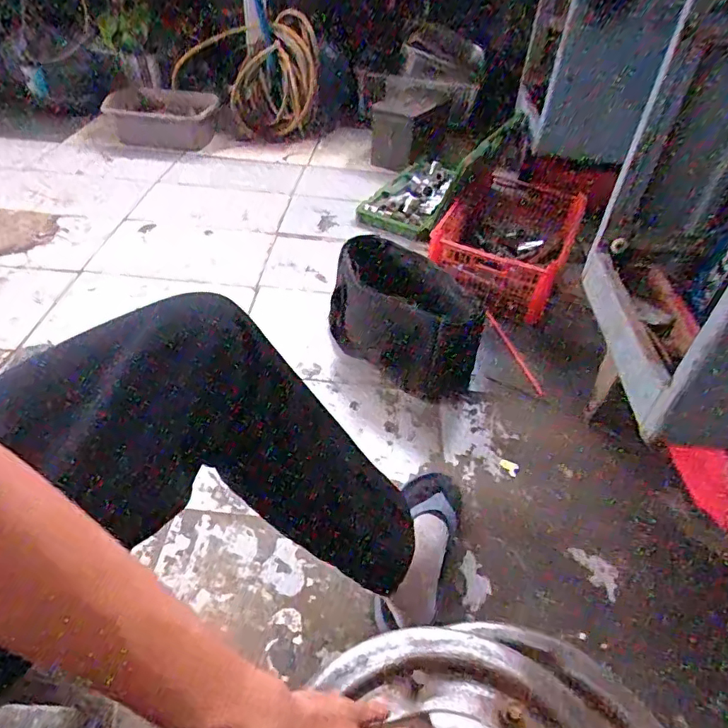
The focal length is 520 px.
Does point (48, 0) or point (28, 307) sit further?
point (48, 0)

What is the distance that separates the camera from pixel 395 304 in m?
1.01

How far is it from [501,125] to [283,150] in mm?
791

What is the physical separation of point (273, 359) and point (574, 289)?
599 millimetres

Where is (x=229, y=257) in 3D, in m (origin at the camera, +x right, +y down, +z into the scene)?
(-0.341, -0.270, 1.329)

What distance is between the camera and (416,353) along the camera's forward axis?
101.5 cm

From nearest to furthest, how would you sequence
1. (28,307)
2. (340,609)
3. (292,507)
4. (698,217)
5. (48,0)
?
1. (292,507)
2. (340,609)
3. (698,217)
4. (28,307)
5. (48,0)

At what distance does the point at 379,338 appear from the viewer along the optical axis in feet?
3.39

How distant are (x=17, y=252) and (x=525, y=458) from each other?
1.25 meters

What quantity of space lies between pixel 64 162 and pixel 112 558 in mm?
1735

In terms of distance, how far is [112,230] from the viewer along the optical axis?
1.34 meters

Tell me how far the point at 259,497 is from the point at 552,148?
1083 millimetres

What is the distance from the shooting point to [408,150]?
1.64 metres

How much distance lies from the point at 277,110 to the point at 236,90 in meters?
0.19

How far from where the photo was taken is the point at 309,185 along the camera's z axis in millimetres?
1625

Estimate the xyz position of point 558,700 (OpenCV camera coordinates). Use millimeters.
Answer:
(165, 286, 445)

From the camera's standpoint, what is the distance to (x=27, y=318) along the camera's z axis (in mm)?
1164

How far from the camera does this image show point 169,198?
147.2 cm

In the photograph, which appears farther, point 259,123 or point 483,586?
point 259,123

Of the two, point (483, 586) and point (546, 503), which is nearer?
point (483, 586)

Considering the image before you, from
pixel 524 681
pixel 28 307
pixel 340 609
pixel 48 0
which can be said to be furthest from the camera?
pixel 48 0

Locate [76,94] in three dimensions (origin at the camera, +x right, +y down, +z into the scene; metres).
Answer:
(-0.985, -0.924, 1.797)

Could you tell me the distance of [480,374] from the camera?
0.98 metres
